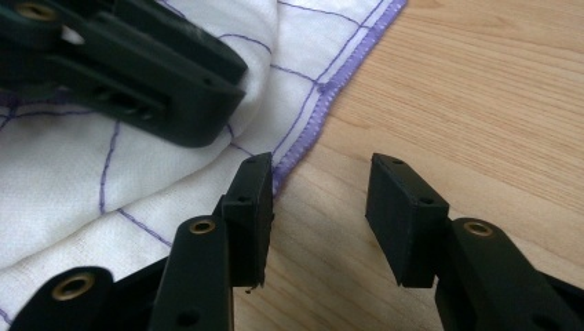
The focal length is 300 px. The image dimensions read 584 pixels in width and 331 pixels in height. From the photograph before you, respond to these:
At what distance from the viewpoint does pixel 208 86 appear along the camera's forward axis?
79 millimetres

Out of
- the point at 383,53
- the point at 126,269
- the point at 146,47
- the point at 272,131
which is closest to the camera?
the point at 146,47

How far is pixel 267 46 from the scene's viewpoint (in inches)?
5.37

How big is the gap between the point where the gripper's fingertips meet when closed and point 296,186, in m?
0.008

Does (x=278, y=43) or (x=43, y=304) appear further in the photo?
(x=278, y=43)

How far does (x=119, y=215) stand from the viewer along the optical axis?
0.112 metres

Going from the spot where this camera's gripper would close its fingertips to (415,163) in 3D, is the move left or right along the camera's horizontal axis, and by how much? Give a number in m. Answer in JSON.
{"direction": "right", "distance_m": 0.040}

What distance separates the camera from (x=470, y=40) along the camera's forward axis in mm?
149

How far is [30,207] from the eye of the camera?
10.2 centimetres

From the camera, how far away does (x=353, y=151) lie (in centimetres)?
12.3

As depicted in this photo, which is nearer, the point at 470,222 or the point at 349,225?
the point at 470,222

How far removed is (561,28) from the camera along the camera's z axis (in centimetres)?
15.0

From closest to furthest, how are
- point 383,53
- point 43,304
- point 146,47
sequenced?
point 43,304, point 146,47, point 383,53

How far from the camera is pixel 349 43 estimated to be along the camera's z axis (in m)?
0.151

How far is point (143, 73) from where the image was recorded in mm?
74

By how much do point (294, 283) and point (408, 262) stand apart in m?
0.043

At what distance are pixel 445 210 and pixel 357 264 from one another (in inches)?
1.72

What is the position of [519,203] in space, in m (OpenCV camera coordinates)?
(0.083, 0.014, 0.108)

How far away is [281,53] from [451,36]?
0.284 feet

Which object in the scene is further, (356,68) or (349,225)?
(356,68)

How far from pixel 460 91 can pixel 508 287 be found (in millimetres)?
107

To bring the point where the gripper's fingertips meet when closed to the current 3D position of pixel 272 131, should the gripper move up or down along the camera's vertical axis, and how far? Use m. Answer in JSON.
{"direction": "up", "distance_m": 0.021}

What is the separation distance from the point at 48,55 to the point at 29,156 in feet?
0.187

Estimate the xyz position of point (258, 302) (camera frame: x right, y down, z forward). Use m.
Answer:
(-0.011, 0.045, 0.097)

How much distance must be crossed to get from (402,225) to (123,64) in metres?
0.077

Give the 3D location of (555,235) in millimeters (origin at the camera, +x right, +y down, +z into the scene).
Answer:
(91, 24, 102)

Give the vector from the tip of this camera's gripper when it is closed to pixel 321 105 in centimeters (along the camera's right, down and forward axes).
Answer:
(0.4, -3.3, 1.9)
